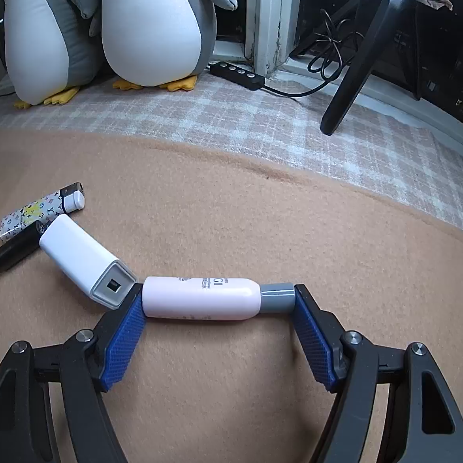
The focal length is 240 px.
* **max dimension of the pink tube:** 5.5 cm
* **more remote of the tan mat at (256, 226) and the pink tube:** the tan mat
* **the pink tube at (201, 297) / the tan mat distance:** 6.0 cm
